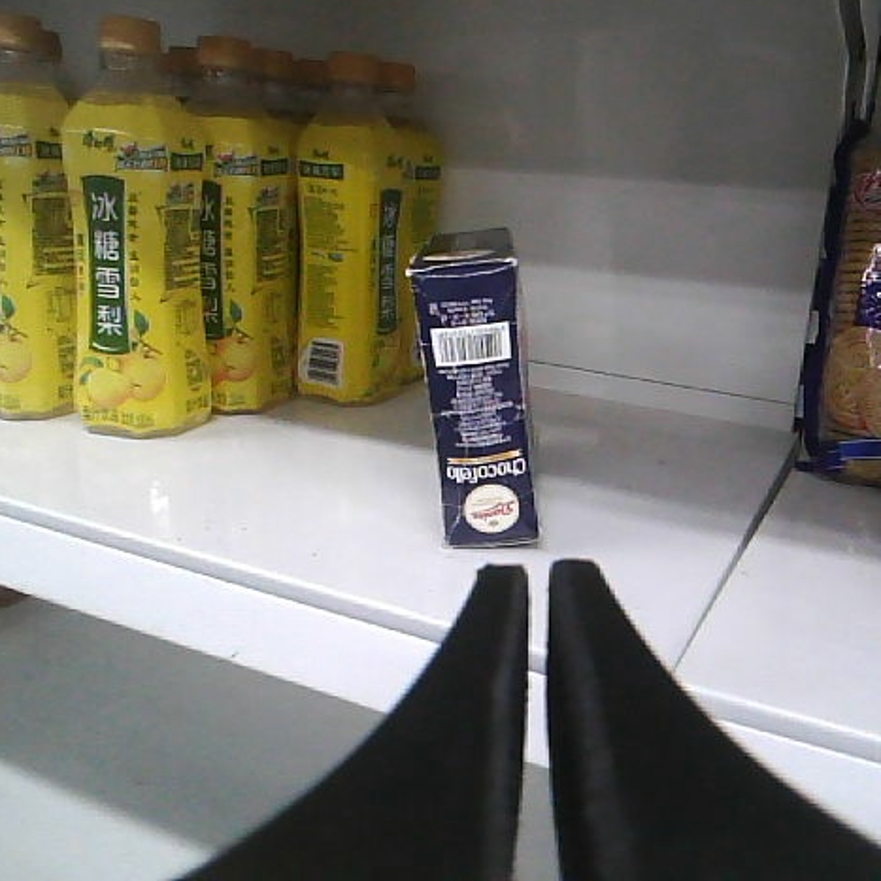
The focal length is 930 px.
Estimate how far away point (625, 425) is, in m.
0.600
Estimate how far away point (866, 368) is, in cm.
49.2
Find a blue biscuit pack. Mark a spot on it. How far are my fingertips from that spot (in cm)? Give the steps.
Where the fingertips would meet: pixel (534, 635), depth ~ 12.0 cm
Blue biscuit pack: pixel (465, 276), depth ~ 36.4 cm
Forward = object depth - fingertip depth = 36.4 - 12.0 = 24.4 cm
Right of the fingertips ~ -2.7 cm
Down from the fingertips ~ -8.0 cm
Distance = sqrt(forward**2 + right**2 + down**2) = sqrt(24.4**2 + (-2.7)**2 + (-8.0)**2) = 25.8 cm
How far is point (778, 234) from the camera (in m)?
0.594
